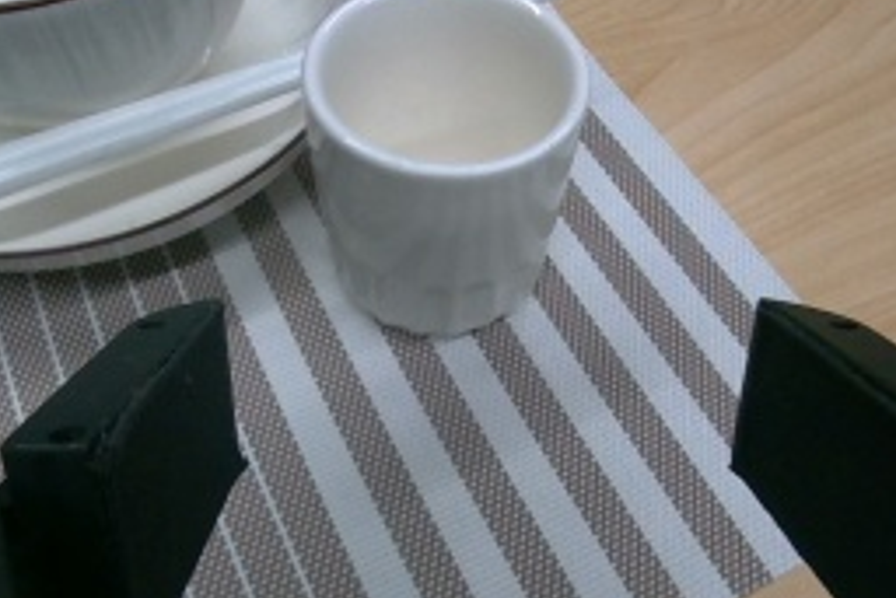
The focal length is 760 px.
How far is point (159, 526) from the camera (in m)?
0.082
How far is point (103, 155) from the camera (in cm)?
19.8
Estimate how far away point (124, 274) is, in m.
0.222
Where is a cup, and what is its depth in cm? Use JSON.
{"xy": [442, 68], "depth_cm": 19.7}
